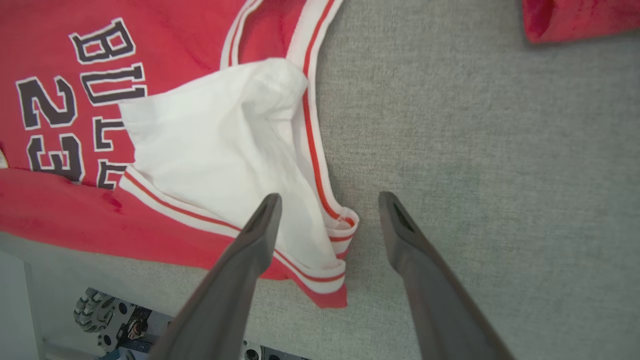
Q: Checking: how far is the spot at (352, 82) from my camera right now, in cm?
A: 13.2 cm
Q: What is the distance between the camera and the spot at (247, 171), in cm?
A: 14.1 cm
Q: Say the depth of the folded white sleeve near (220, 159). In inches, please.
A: 5.7 in
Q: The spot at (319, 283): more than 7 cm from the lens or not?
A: Yes
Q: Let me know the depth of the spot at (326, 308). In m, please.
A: 0.156 m
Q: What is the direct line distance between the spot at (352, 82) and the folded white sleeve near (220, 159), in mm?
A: 87 mm
